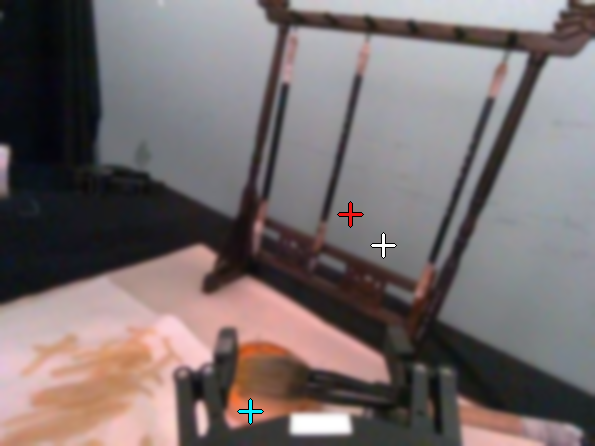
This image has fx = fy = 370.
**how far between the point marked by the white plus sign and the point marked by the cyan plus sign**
Somewhere around 32.9 cm.

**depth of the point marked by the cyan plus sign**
The point marked by the cyan plus sign sits about 30.4 cm away.

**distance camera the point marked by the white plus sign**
Roughly 55.7 cm from the viewpoint.

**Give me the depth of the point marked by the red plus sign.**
The camera is 58.0 cm from the point marked by the red plus sign.

